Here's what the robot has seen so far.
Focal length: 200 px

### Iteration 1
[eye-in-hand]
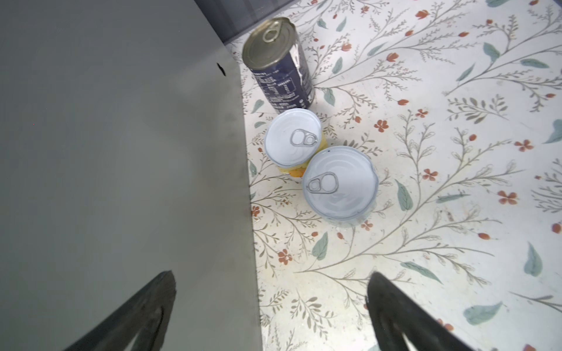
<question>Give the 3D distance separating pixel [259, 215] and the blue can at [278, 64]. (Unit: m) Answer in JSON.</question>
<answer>{"value_m": 0.194}</answer>
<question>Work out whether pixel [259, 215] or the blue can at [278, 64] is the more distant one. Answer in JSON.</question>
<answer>{"value": "pixel [259, 215]"}</answer>
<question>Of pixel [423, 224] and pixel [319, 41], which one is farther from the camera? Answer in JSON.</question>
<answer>{"value": "pixel [319, 41]"}</answer>

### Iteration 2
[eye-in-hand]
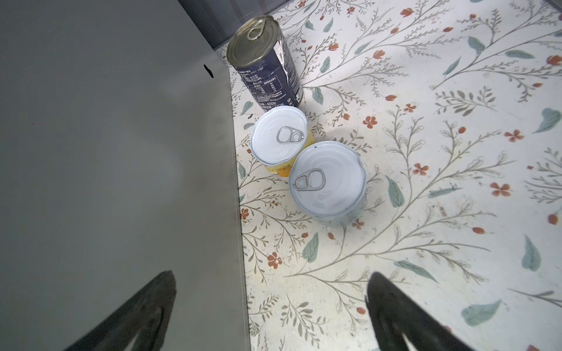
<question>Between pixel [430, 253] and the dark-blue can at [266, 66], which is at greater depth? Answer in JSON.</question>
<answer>{"value": "dark-blue can at [266, 66]"}</answer>

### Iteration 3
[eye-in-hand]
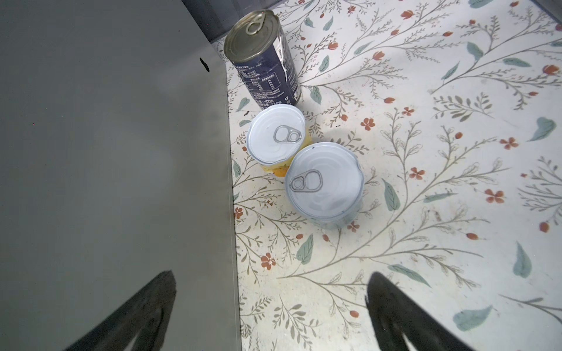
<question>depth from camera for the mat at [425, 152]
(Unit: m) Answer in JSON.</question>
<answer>{"value_m": 0.220}</answer>
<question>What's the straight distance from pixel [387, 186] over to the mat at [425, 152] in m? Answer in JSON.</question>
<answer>{"value_m": 0.056}</answer>
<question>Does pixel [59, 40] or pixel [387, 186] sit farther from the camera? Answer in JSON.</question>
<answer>{"value": "pixel [387, 186]"}</answer>

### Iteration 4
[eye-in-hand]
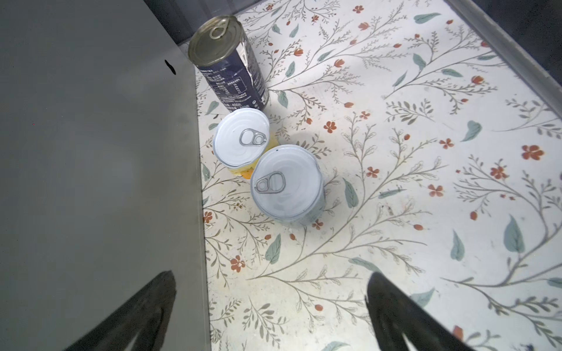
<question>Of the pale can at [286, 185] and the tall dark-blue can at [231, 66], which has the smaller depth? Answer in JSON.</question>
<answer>{"value": "pale can"}</answer>
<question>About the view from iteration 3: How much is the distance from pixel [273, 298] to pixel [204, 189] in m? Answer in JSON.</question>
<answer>{"value_m": 0.145}</answer>
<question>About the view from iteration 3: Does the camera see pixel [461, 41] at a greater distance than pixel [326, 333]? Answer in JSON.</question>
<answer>{"value": true}</answer>
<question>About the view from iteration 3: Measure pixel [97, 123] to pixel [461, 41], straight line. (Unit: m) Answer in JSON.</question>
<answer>{"value_m": 0.397}</answer>
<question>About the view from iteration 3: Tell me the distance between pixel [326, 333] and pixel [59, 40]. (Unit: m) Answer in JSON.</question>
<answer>{"value_m": 0.317}</answer>
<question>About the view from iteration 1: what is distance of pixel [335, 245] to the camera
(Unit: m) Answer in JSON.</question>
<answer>{"value_m": 0.241}</answer>
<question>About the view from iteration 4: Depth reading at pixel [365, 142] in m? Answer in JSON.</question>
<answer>{"value_m": 0.249}</answer>
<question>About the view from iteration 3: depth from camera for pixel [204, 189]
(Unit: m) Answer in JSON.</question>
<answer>{"value_m": 0.241}</answer>
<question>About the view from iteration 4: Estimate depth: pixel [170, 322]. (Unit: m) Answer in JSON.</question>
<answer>{"value_m": 0.186}</answer>
